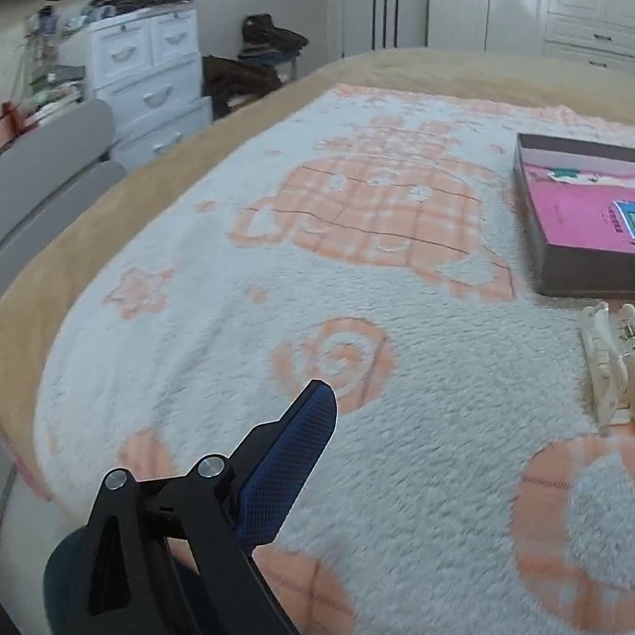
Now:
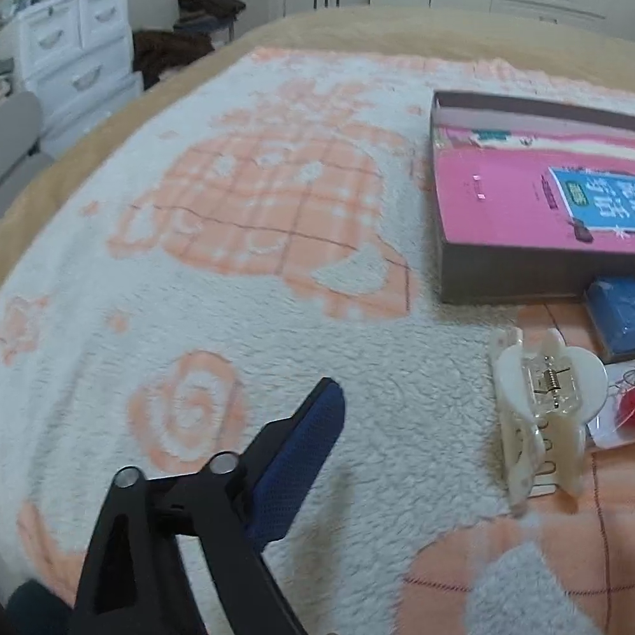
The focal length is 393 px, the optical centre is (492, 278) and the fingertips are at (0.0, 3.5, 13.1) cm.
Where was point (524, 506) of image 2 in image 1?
[608, 430]
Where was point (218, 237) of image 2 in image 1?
[346, 237]
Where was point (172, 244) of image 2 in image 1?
[302, 240]
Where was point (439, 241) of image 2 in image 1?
[539, 246]
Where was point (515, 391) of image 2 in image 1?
[606, 337]
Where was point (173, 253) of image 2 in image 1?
[304, 247]
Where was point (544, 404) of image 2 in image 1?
[625, 347]
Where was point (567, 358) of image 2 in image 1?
out of view
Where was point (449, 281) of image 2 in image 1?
[547, 277]
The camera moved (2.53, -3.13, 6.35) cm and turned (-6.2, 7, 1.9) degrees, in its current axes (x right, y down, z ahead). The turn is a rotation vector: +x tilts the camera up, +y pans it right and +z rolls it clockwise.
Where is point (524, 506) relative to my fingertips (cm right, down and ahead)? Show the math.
Match in image 1: (608, 430)
Lens distortion: too large to triangulate
Depth ≈ 12.6 cm
Right of the camera ≈ 1.2 cm
Down from the camera ≈ 8.4 cm
From the fingertips = (right, down, depth) - fingertips = (1.2, 8.4, 12.6) - (0.0, 3.5, 13.1) = (1.2, 4.9, -0.5) cm
Would closing now pinch that exact spot? no
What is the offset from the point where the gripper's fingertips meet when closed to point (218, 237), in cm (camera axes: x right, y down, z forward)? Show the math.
Match in image 1: (346, 237)
Lens distortion: too large to triangulate
Depth ≈ 20.2 cm
Right of the camera ≈ -17.2 cm
Down from the camera ≈ -2.6 cm
From the fingertips = (right, down, depth) - fingertips = (-17.2, -2.6, 20.2) - (0.0, 3.5, 13.1) = (-17.2, -6.1, 7.1) cm
Would closing now pinch that exact spot? no
